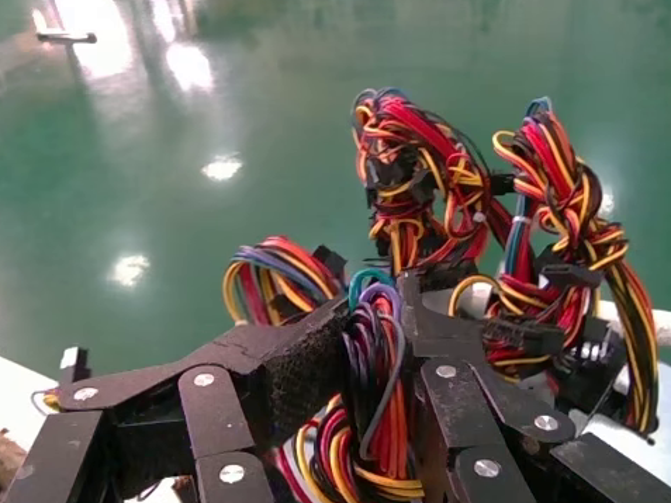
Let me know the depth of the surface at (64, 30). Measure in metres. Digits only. 3.9
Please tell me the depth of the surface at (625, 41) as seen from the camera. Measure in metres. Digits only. 3.0
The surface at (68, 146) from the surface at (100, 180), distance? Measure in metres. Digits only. 0.4
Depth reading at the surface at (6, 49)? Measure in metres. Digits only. 3.9
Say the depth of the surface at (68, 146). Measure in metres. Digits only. 2.8
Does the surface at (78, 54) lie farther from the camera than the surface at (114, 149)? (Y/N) Y
